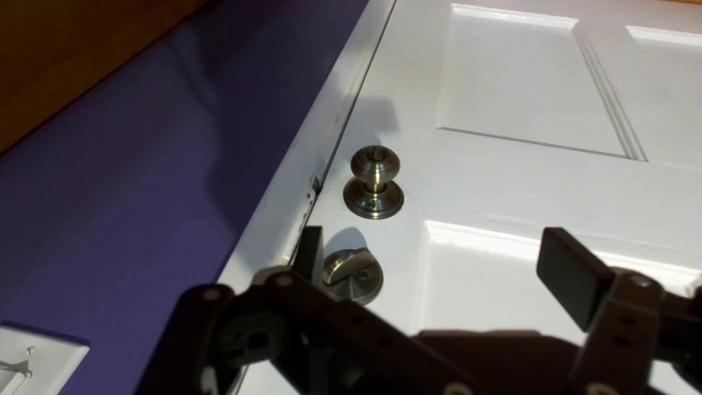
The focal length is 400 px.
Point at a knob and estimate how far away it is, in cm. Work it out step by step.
Position in the image: (374, 196)
Opposite edges: (367, 146), (376, 219)
Span in pixels = sqrt((376 - 367)^2 + (219 - 146)^2) = 74 px
True span: about 7.8 cm
Distance = focal length * true span / span in pixels = 400 * 7.8 / 74 = 42.2 cm
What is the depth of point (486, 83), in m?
0.657
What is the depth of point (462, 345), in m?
0.093
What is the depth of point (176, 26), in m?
0.734
